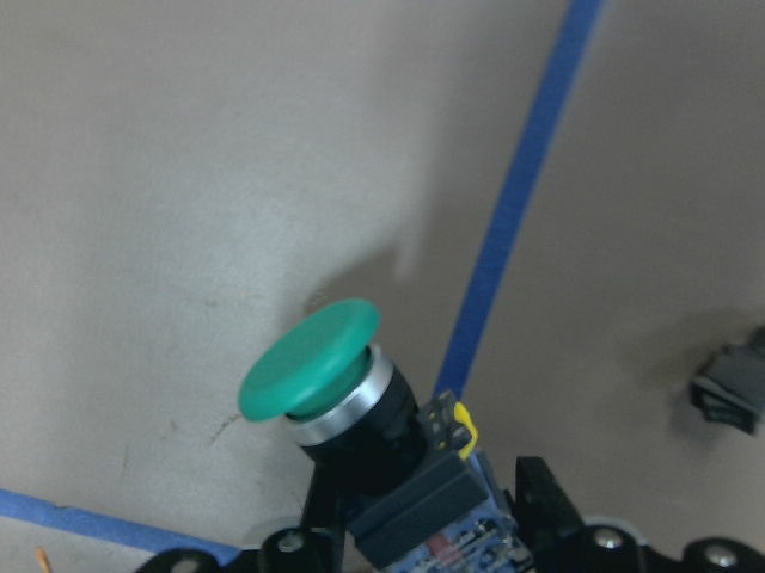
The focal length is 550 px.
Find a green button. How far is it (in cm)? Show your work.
Pixel: (317, 363)
Endpoints: (250, 419), (378, 313)
Span in pixels = √((378 − 250)² + (419 − 313)²) = 166 px
Real span ≈ 4.0 cm
Depth = focal length × real span / span in pixels = 550 × 4.0 / 166 = 13.3 cm
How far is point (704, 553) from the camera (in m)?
0.102
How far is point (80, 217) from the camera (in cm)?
17.4
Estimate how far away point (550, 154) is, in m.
0.176
